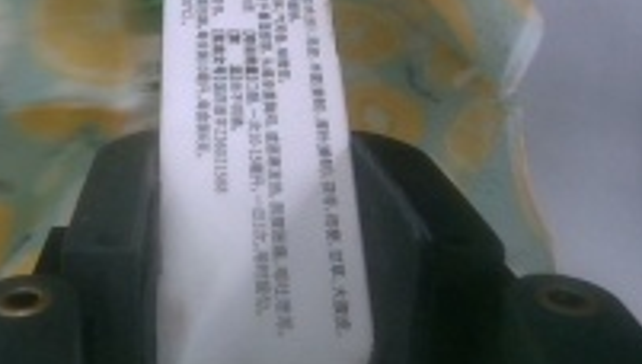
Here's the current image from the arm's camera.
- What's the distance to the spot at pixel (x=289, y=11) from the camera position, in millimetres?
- Approximately 124mm.
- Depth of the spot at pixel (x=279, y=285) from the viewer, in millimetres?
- 88mm, roughly.
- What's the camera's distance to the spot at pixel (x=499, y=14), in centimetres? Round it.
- About 28cm from the camera.
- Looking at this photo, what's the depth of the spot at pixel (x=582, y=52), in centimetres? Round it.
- Somewhere near 45cm.
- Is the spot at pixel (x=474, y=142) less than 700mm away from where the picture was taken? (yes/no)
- Yes
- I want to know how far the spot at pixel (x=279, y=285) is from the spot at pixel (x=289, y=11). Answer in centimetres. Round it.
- ~6cm
